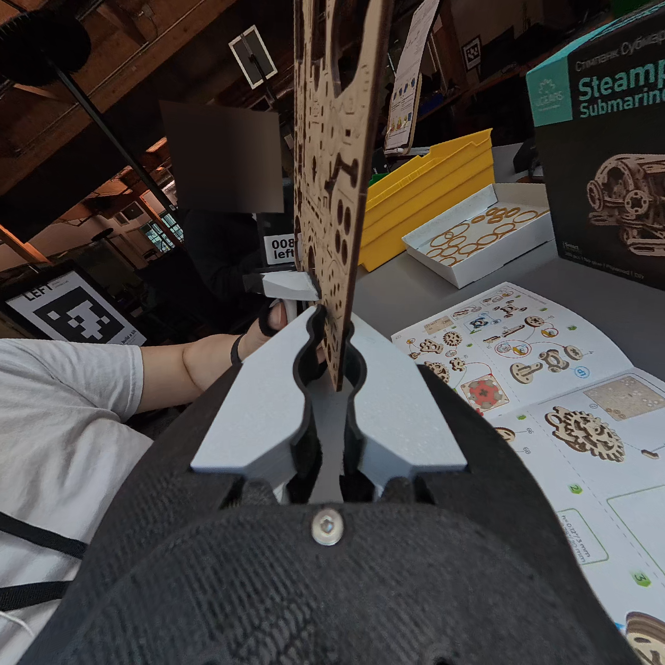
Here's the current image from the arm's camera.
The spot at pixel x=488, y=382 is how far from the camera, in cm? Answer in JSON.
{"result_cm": 21.5}
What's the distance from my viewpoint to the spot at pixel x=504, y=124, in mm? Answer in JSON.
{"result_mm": 2833}
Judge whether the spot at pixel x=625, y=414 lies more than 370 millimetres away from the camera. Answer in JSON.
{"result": false}
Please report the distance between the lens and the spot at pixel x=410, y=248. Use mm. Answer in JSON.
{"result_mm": 461}
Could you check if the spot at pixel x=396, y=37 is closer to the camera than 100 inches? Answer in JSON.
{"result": false}
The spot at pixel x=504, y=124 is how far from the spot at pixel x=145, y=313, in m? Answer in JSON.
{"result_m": 3.890}
